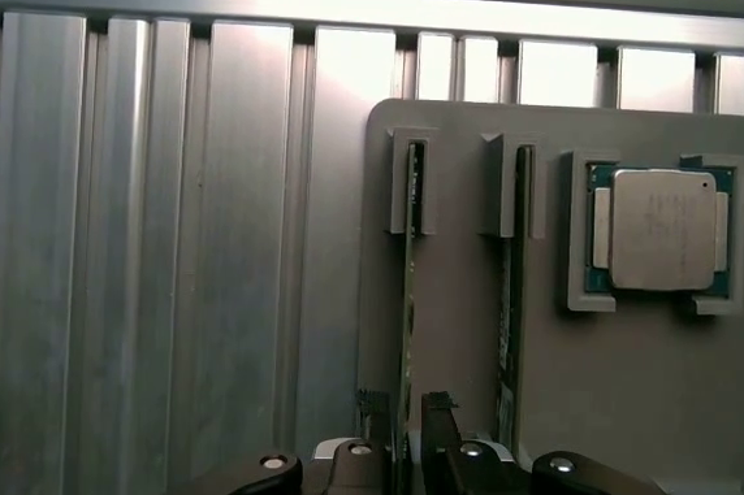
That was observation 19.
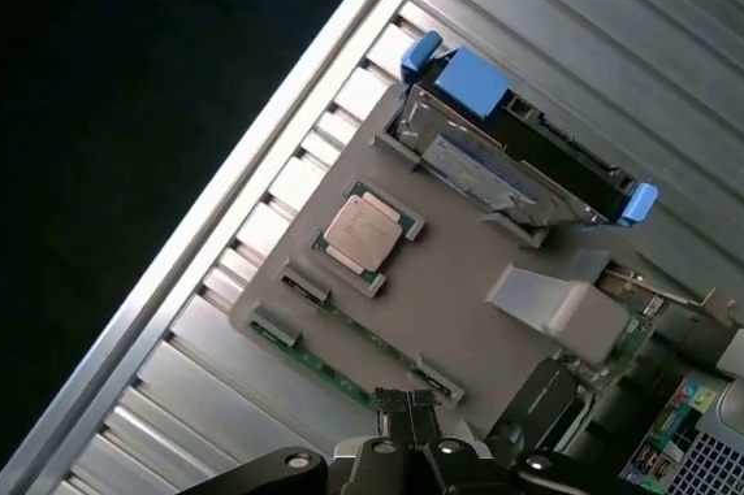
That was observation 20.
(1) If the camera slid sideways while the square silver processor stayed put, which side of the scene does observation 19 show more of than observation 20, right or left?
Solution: Left
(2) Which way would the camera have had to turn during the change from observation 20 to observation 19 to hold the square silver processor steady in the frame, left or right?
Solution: Right
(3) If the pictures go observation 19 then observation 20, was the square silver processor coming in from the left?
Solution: No
